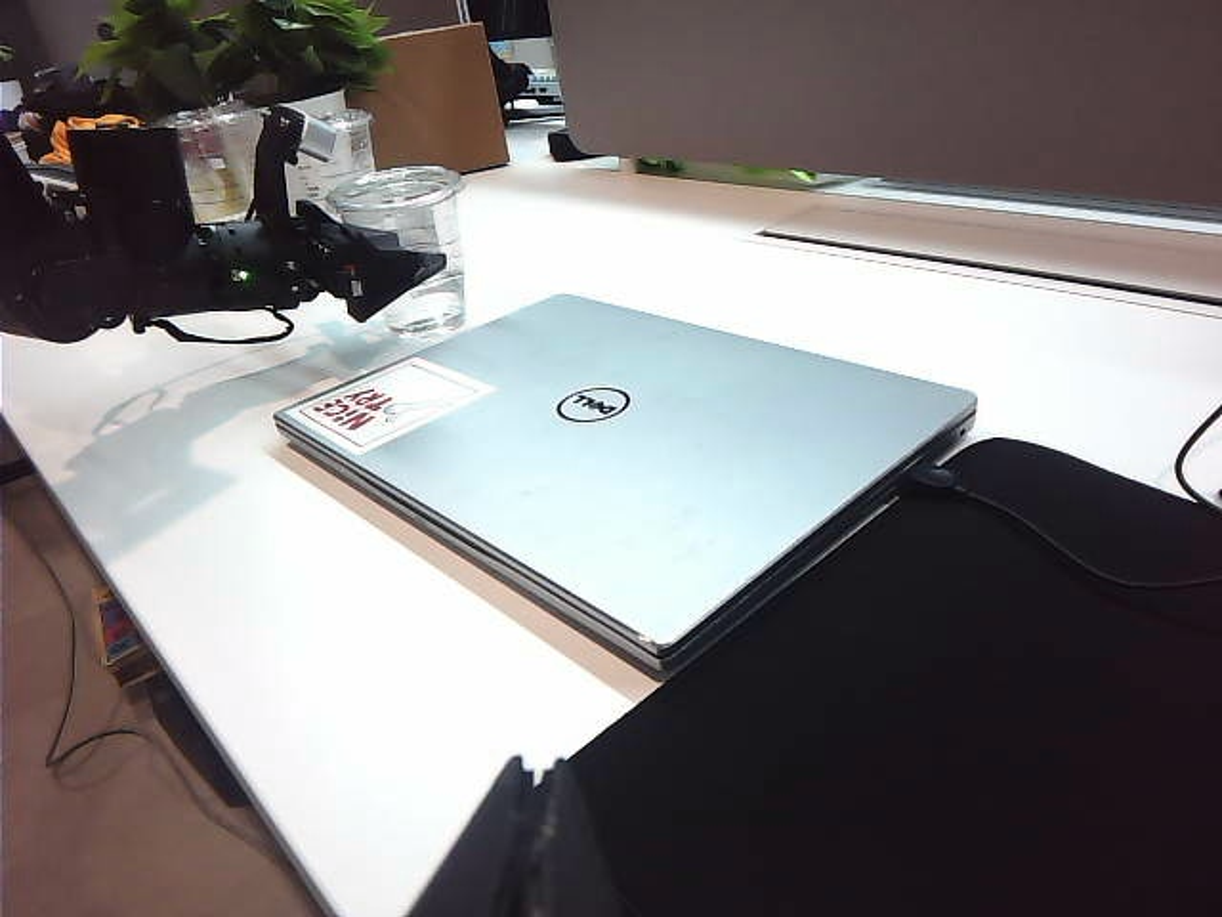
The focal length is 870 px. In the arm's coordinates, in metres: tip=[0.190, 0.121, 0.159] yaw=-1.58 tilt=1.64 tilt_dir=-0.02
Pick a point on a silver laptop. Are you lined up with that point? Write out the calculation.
Silver laptop: pixel (638, 467)
Where the gripper would land, going straight down: below the picture
Offset right in the picture: about 0.001 m
Offset up in the picture: about 0.289 m
Picture right, in the arm's axes = (cos(yaw), sin(yaw)) = (cos(-1.58), sin(-1.58)) = (-0.009, -1.000)
Picture up, in the arm's axes = (-sin(yaw), cos(yaw)) = (1.000, -0.009)
Move = offset right * picture right + offset up * picture up = 0.001 * (-0.009, -1.000) + 0.289 * (1.000, -0.009) = (0.289, -0.004) m
Goal = tip + move = (0.190, 0.121) + (0.289, -0.004) = (0.479, 0.117) m
Length of the move = sqrt(0.289^2 + (-0.004)^2) = 0.289 m
Lined up (within 0.02 m)? 0.289 >= 0.02, so no
